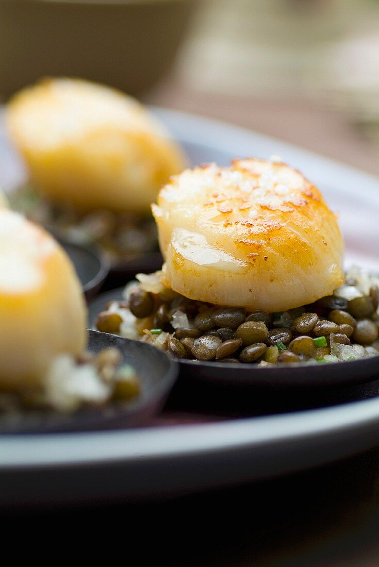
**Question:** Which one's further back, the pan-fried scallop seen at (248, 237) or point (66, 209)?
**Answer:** Point (66, 209) is more distant.

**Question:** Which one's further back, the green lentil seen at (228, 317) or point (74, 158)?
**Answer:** Point (74, 158) is more distant.

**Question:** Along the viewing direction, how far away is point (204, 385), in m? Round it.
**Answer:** Somewhere near 0.19 m.

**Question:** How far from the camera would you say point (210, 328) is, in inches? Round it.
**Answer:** Roughly 8 in from the viewpoint.

